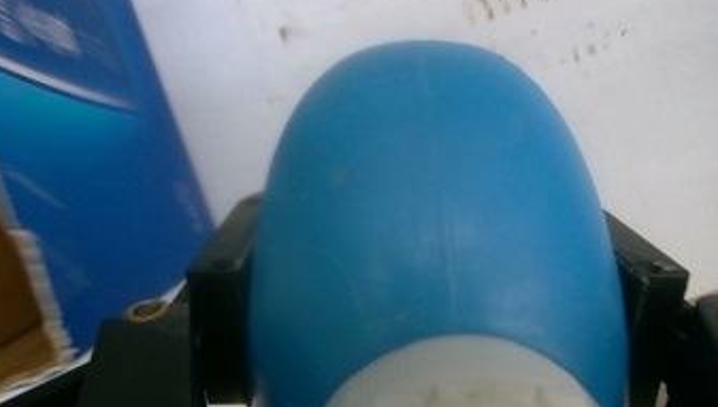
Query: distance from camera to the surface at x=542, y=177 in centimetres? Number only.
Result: 7.6
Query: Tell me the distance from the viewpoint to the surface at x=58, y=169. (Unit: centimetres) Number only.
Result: 17.3
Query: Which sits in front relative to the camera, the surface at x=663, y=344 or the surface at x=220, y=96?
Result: surface at x=663, y=344
